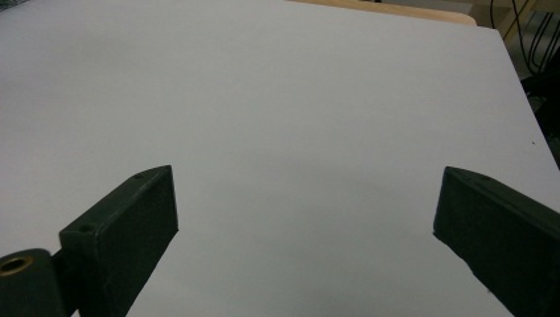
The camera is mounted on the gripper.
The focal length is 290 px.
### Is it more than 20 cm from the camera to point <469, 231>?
Nope

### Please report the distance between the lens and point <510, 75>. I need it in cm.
27.5 cm

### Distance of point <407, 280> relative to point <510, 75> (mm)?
249 mm

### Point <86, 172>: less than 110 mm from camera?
Nope

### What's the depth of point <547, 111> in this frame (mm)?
1023 mm

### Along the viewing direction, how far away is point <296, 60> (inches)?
11.4 in

